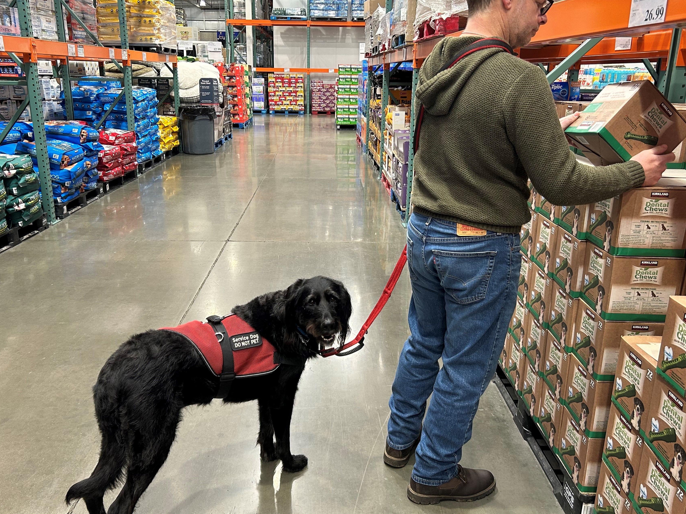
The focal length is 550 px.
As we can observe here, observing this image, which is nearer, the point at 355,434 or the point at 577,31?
the point at 577,31

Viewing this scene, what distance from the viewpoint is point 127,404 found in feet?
5.77

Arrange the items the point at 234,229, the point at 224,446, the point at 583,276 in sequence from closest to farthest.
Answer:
the point at 583,276, the point at 224,446, the point at 234,229

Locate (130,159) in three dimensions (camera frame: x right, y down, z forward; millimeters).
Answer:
(-3183, -1457, 8263)

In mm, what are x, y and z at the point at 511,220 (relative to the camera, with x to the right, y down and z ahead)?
(525, -114, 1738)

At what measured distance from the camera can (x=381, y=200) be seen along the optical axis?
7.42 meters

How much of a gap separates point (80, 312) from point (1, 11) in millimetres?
4575

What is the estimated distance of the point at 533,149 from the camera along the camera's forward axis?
1555 millimetres

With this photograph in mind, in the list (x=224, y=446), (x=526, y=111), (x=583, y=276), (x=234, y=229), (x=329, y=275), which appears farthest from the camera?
(x=234, y=229)

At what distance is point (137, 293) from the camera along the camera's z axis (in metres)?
4.17

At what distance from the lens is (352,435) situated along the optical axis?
263 cm

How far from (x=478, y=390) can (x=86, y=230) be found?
5080mm

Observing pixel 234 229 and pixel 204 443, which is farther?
pixel 234 229

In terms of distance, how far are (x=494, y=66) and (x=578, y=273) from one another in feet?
2.94

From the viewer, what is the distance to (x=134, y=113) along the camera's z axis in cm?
875

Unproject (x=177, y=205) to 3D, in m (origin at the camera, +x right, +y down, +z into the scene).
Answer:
(-2.09, -0.65, 6.99)

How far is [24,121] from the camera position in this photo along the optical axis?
6.05m

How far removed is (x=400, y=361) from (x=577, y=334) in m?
0.68

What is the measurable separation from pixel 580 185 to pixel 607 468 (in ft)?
3.15

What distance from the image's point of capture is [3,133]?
18.3ft

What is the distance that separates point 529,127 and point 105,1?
9140mm

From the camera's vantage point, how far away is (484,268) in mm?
1762
